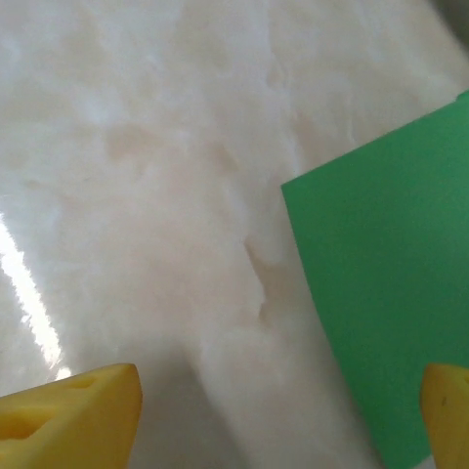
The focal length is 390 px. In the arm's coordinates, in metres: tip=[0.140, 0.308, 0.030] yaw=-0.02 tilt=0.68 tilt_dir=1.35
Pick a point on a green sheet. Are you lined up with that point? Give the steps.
Green sheet: at (455, 255)
Spot straight below the gripper: (269, 372)
Offset right in the image ≈ 0.051 m
Offset up in the image ≈ 0.033 m
Image right, in the arm's axes = (cos(yaw), sin(yaw)) = (cos(-0.02), sin(-0.02)) = (1.000, -0.020)
Image up, in the arm's axes = (-sin(yaw), cos(yaw)) = (0.020, 1.000)
Move = offset right × image right + offset up × image up = 0.051 × (1.000, -0.020) + 0.033 × (0.020, 1.000) = (0.052, 0.032) m
New position = tip + move = (0.140, 0.308) + (0.052, 0.032) = (0.192, 0.340) m
Distance to move = √(0.052² + 0.032²) = 0.061 m
Lined up (within 0.02 m)? 0.061 ≥ 0.02, so no
